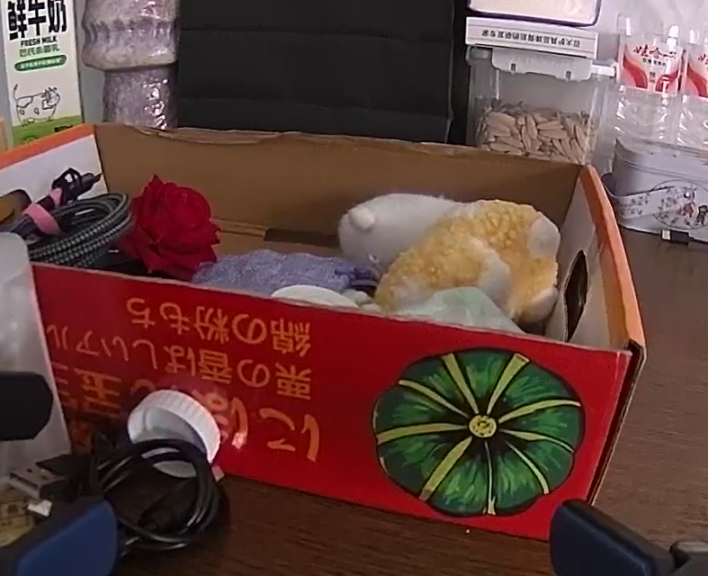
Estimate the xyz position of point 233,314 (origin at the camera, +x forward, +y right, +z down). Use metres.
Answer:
(0.184, -0.033, 0.007)

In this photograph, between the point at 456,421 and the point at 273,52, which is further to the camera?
the point at 273,52

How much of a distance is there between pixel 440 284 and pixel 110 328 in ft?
0.413

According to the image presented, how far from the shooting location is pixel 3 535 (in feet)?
0.542

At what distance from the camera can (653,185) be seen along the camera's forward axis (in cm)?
47.5

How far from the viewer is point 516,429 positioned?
0.176 metres

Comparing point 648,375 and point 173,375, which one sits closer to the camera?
point 173,375

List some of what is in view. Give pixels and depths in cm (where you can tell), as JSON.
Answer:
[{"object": "white cap", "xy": [172, 422], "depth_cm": 19.9}, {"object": "box", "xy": [424, 409], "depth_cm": 18.1}, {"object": "coiled black USB cable", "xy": [154, 490]}]

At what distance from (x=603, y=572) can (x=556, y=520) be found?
2.2 cm

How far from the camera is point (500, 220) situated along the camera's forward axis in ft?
0.970

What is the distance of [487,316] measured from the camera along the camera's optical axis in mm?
220

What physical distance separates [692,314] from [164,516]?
312 millimetres

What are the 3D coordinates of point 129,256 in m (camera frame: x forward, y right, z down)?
(0.314, -0.109, -0.017)

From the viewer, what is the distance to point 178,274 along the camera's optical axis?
0.321 meters

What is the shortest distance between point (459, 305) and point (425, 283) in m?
0.042

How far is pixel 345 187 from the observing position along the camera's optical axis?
1.306ft

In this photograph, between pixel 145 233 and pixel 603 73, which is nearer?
pixel 145 233

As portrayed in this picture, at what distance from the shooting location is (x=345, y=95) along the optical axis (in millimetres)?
551
